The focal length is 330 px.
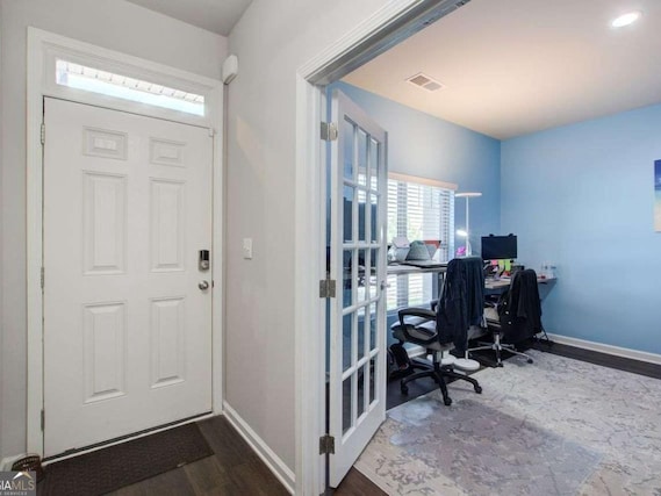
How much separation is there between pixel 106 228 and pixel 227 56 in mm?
1444

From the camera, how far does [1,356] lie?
170 centimetres

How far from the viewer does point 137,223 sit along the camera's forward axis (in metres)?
2.06

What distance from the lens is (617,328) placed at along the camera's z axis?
3.72 m

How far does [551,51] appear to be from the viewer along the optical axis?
2484 mm

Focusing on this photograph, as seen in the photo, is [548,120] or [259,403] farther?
[548,120]

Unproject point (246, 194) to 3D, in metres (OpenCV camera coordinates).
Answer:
(-0.52, -0.34, 2.07)

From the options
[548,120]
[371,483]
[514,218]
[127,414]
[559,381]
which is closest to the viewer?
[371,483]

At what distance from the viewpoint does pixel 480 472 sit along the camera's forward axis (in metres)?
1.78

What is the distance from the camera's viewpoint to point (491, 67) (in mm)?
2740

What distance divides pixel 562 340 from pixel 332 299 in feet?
13.1

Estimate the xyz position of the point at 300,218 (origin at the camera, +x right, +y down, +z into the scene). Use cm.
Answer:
(-14, -14, 153)

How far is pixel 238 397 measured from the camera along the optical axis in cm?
217

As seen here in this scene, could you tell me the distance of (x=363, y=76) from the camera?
9.56ft

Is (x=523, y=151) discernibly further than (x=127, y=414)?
Yes

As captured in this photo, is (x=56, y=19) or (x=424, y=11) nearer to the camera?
(x=424, y=11)

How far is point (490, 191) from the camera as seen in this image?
182 inches

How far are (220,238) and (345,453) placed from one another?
1.56m

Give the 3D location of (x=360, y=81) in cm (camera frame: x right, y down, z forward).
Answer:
(28, -153, 303)

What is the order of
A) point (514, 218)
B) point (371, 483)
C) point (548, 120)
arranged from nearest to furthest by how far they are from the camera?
point (371, 483)
point (548, 120)
point (514, 218)

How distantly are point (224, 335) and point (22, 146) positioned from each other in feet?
5.17

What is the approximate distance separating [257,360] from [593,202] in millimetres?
4225

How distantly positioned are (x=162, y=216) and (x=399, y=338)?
80.1 inches
